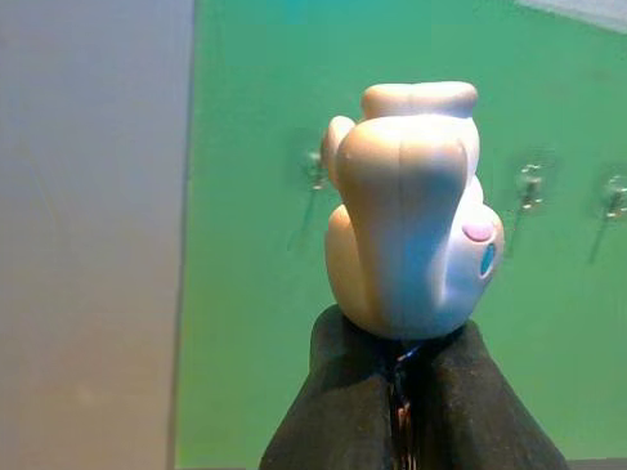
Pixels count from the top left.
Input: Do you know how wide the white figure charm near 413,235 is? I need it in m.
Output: 0.023 m
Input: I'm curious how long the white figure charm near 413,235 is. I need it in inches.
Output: 1.4 in
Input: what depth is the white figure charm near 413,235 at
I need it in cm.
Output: 6.9 cm
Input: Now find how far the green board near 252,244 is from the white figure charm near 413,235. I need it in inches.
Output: 13.5 in
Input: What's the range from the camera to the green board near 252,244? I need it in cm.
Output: 39.9 cm
